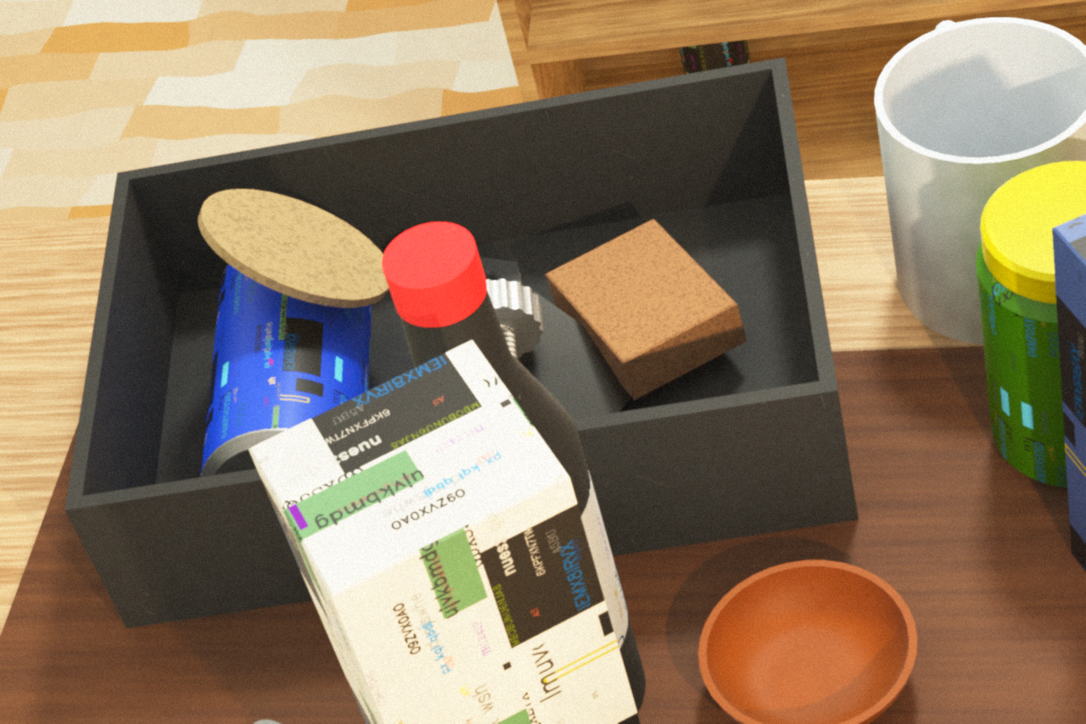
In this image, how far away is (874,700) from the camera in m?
0.855

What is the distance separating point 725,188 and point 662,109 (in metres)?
0.055

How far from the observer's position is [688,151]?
1041mm

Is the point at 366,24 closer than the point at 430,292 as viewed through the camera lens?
No

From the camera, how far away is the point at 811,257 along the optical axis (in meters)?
0.924

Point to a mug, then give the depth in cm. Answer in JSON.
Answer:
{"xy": [969, 115], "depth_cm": 100.0}

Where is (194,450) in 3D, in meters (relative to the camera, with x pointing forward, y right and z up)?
(1.021, -0.151, -0.038)

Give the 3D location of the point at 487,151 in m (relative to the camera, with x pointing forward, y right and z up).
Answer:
(1.038, -0.025, 0.093)

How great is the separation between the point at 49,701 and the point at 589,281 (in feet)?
0.926

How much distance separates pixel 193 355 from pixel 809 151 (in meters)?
1.502

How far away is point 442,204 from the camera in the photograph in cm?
106.0

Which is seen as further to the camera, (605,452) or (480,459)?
(605,452)

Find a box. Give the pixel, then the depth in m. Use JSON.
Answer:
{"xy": [647, 308], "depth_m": 0.978}

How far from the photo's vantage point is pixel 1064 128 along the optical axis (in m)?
0.985

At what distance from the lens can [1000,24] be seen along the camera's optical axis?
0.964m

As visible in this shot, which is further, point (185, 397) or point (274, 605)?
point (185, 397)

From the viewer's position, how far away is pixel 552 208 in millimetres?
1063

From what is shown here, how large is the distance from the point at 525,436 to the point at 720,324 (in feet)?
1.020

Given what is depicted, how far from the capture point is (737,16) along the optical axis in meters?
2.277
